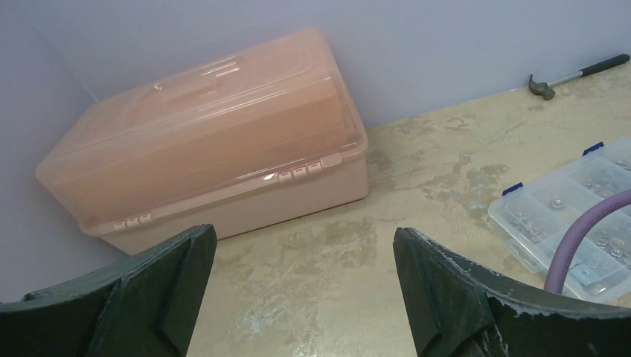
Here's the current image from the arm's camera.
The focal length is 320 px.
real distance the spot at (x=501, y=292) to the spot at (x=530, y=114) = 56.0 centimeters
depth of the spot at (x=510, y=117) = 53.0 centimeters
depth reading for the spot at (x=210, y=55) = 51.8 centimeters
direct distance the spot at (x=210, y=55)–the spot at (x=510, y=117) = 50.8 centimeters
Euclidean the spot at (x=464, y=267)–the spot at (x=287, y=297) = 35.2 centimeters
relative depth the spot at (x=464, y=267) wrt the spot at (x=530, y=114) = -42.9 centimeters
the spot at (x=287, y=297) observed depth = 41.2 centimeters
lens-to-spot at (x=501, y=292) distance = 7.4 centimeters
